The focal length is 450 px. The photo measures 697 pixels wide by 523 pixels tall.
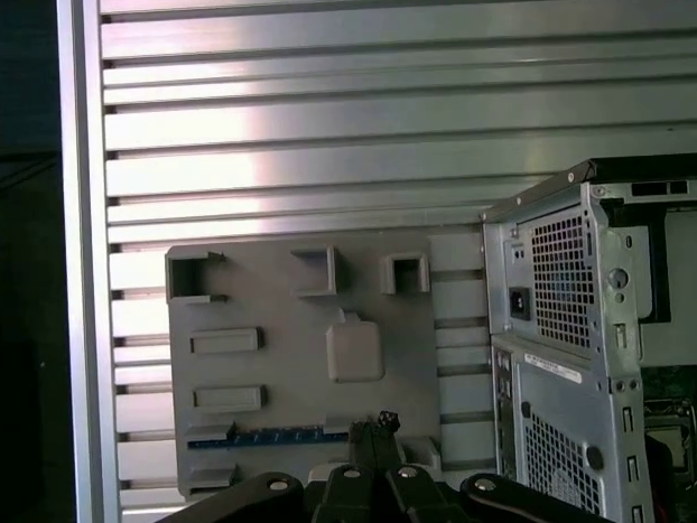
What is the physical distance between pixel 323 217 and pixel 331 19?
17.1cm

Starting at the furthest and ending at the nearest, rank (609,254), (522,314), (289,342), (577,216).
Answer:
(289,342)
(522,314)
(577,216)
(609,254)

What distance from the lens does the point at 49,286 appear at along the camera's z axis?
1150 mm

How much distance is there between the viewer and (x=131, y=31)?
1.247ft

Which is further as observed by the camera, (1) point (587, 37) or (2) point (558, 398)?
(1) point (587, 37)

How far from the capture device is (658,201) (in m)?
0.210

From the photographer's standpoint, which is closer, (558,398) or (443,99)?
(558,398)

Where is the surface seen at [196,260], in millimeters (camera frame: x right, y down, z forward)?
(-125, -1, 365)

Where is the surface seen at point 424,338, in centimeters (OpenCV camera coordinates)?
(6.2, 6.4, 36.6)

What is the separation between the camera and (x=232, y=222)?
37.3 centimetres

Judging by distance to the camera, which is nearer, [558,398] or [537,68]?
[558,398]

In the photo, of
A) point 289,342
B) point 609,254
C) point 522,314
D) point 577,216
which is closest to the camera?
point 609,254

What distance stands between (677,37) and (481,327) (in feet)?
0.991

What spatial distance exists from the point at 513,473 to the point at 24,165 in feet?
4.245

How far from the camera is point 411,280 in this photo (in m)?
0.354

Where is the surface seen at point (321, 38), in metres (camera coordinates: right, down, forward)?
(-0.023, -0.190, 0.380)

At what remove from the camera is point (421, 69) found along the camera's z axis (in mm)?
380

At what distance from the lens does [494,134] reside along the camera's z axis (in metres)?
0.380

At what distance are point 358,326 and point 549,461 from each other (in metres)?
0.153

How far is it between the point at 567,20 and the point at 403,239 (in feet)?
0.779

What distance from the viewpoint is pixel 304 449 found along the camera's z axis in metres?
0.357

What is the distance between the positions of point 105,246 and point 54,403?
102.0 cm

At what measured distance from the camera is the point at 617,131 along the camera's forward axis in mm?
382
